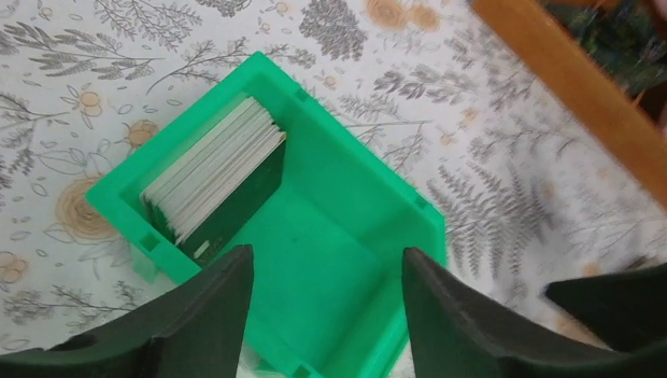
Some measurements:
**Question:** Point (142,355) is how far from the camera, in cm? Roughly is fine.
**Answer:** 7cm

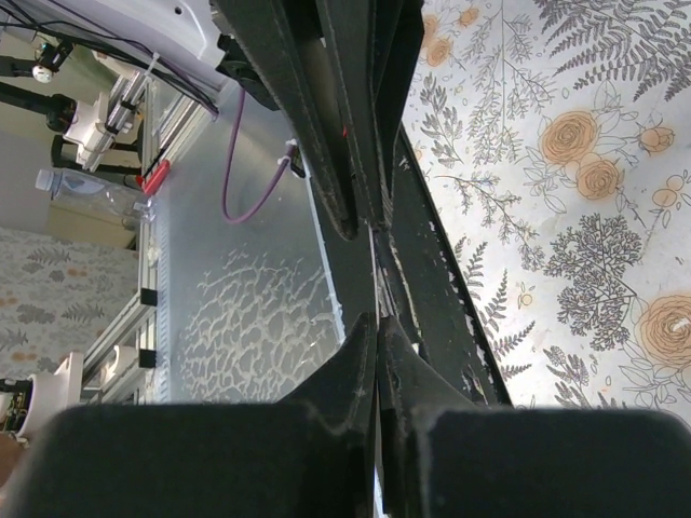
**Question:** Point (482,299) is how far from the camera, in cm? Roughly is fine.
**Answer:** 33cm

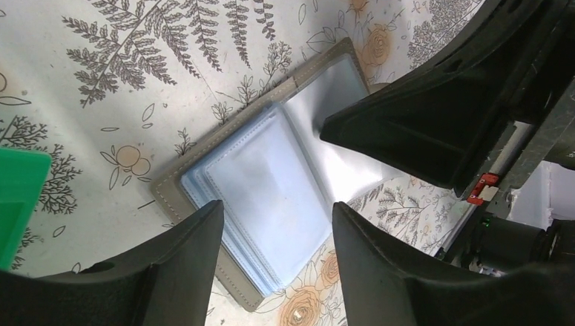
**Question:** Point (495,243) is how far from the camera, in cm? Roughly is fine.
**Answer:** 37cm

